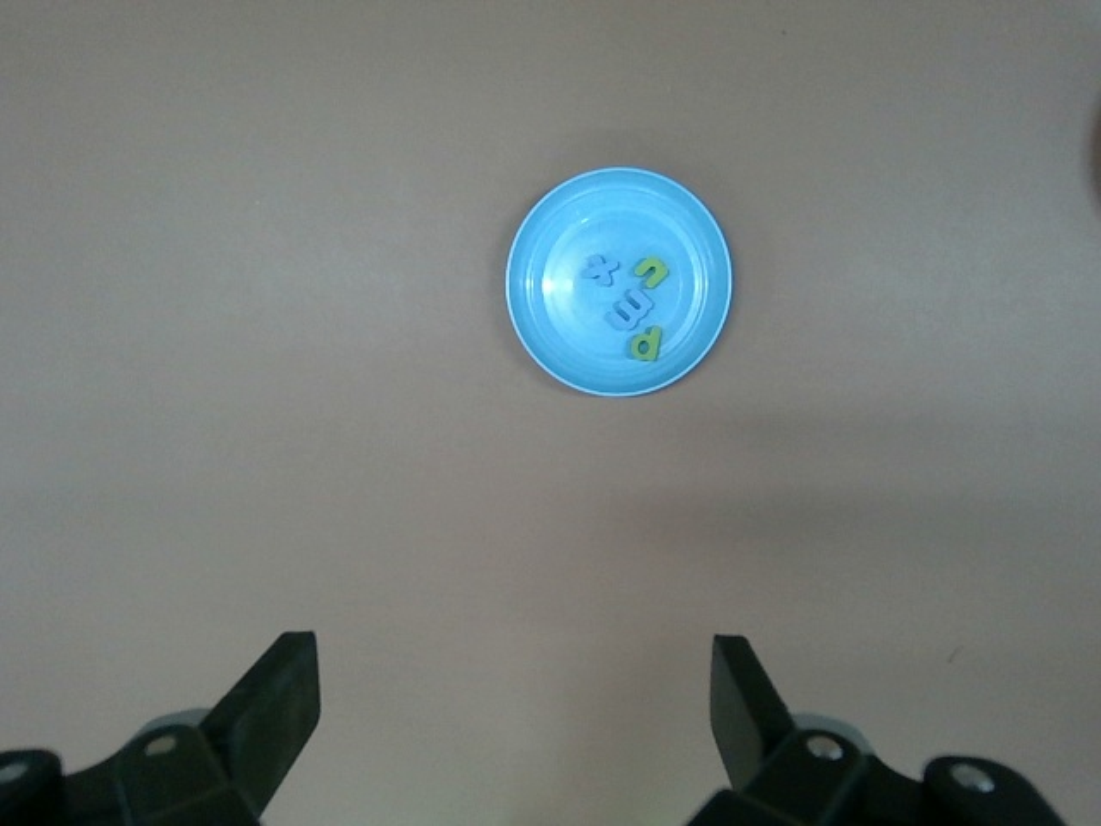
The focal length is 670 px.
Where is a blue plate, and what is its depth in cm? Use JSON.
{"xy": [621, 271], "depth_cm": 60.6}
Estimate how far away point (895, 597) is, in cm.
64.2
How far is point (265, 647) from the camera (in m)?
0.672
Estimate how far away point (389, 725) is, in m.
0.678
